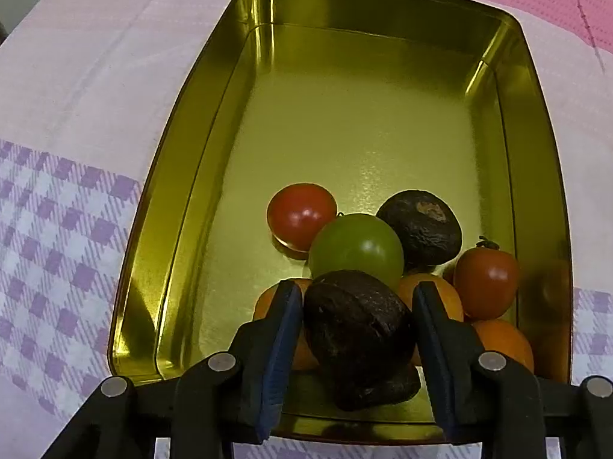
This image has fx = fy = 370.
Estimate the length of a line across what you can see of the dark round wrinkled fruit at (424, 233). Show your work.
Physical size ≈ 3.8 cm
Edges: (403, 191), (440, 263)
Apparent size = √((440 − 403)² + (263 − 191)²) = 81 px
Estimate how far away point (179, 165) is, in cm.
15.4
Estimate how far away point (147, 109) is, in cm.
19.6
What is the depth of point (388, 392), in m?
0.129
